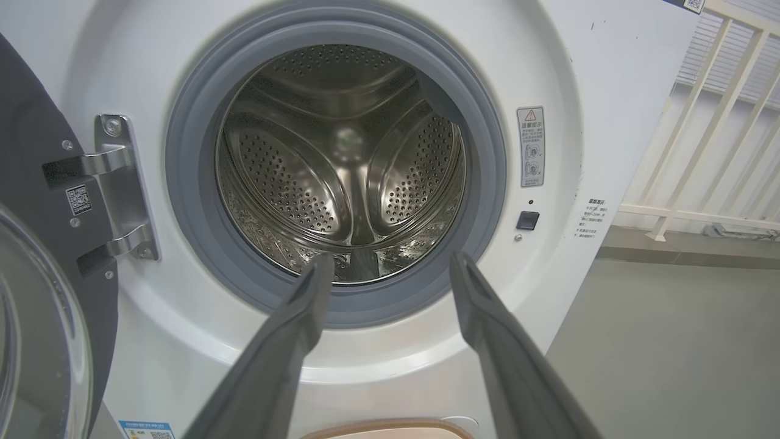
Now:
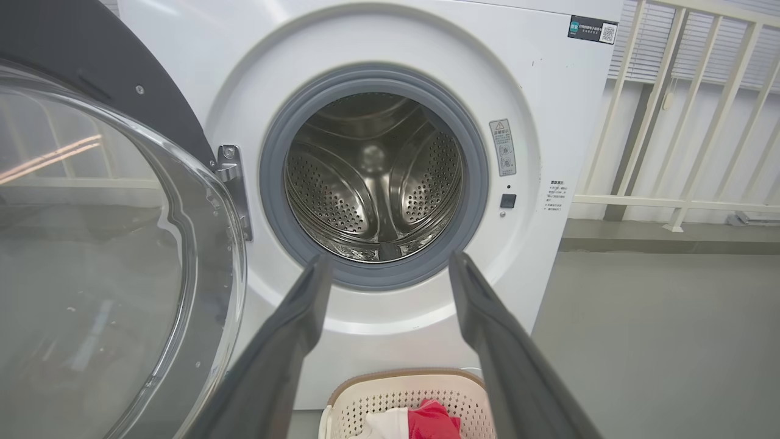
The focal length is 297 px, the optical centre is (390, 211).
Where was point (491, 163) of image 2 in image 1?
[512, 167]
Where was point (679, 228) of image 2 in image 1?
[661, 237]
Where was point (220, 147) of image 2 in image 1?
[98, 118]
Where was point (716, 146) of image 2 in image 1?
[707, 157]
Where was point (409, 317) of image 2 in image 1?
[383, 360]
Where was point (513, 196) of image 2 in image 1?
[535, 215]
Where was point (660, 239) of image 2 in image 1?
[645, 249]
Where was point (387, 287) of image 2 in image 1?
[356, 324]
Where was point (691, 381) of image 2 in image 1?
[682, 413]
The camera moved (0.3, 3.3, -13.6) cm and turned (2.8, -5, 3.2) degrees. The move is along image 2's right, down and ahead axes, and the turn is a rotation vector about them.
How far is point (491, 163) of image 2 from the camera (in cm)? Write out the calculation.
Same point in image 1: (512, 167)
Lens distortion: small
Without the rotation = (512, 167) rotated by (-2.8, 5, -3.2) degrees = (540, 173)
Disparity in x = 540 - 491 = 49 px
Pixels from centre = 540 - 390 = 150 px
Depth = (focal length * move right - pixels from centre * move ahead) / disparity = (297 * 0.3 - 150 * (-13.6)) / 49 = (89.1 - (-2040)) / 49 = 2129.1 / 49 = 43.5 cm
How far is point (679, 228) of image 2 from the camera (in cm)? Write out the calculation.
Same point in image 1: (661, 237)
Lens distortion: too large to triangulate
Depth by eye ≈ 129.6 cm
